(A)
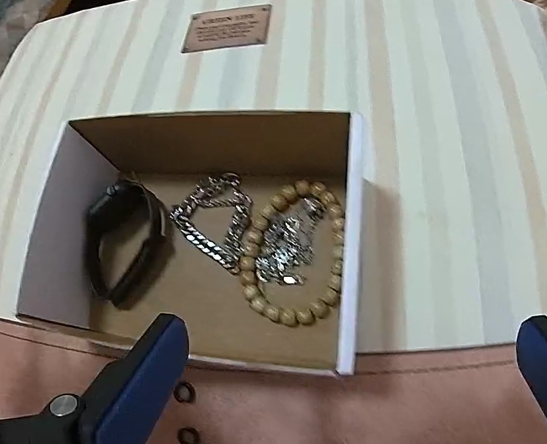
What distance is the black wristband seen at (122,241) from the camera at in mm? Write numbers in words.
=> Two hundred sixty-eight millimetres
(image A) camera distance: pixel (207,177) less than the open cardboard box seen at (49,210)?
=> Nope
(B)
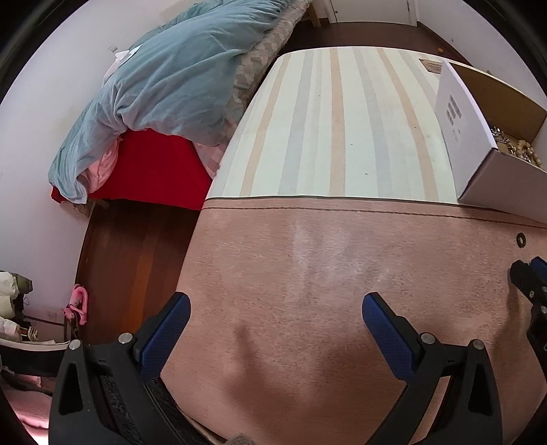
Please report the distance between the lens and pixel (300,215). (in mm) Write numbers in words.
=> One hundred seventy millimetres
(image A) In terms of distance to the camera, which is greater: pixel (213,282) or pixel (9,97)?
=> Pixel (9,97)
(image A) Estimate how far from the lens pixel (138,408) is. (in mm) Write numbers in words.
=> Eighty-two millimetres
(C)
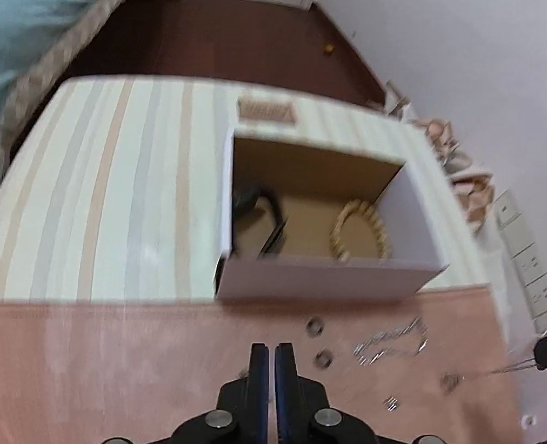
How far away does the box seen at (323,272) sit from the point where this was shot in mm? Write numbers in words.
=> Two hundred thirty-two millimetres
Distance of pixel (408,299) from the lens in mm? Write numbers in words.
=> Three hundred five millimetres
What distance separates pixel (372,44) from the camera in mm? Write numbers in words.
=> One thousand four hundred sixty-two millimetres
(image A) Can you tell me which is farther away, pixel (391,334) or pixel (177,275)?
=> Pixel (177,275)
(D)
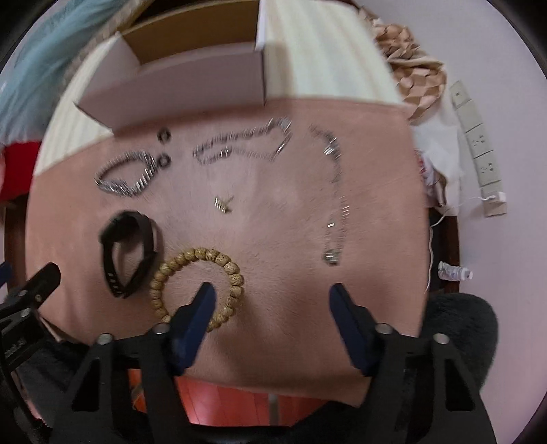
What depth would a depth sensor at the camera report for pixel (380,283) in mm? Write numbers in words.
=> One hundred fifty-five millimetres
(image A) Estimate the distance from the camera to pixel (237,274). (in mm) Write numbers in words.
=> Two hundred forty-five millimetres
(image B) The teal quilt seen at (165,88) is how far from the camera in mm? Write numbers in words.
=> Two hundred sixteen millimetres
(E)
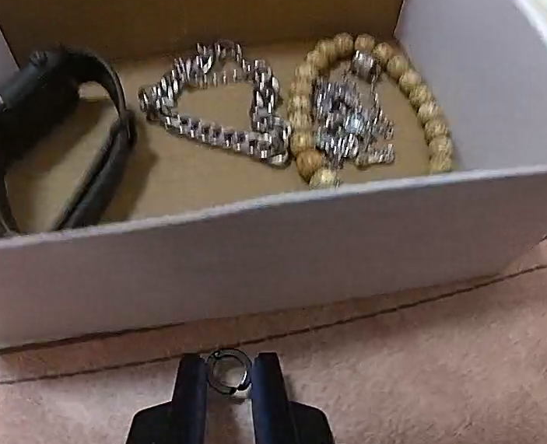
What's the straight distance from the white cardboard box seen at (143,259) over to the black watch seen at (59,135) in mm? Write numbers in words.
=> One hundred six millimetres
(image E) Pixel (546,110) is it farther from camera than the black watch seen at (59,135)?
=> Nope
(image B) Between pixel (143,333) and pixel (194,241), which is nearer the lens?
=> Pixel (143,333)
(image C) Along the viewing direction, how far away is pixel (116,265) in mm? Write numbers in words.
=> Two hundred fifty-four millimetres
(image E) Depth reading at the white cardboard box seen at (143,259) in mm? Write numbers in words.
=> Ninety millimetres
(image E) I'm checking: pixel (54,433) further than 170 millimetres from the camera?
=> Nope
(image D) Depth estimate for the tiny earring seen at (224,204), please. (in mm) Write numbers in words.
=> One hundred sixty-two millimetres
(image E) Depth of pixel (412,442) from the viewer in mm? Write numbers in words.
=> One hundred twenty-nine millimetres
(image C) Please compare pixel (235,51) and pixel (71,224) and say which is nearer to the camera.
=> Pixel (71,224)
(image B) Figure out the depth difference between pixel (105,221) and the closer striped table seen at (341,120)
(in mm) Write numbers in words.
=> Nine hundred seventy-six millimetres
